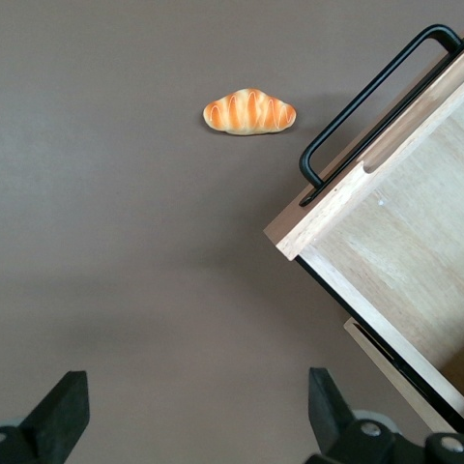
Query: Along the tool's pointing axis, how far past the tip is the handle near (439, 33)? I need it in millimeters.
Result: 167 millimeters
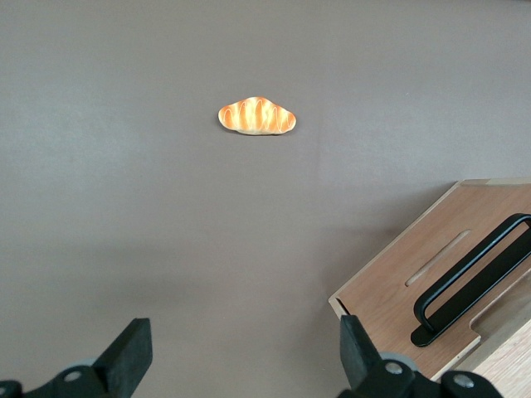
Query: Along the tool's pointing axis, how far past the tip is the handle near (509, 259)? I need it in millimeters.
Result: 168 millimeters
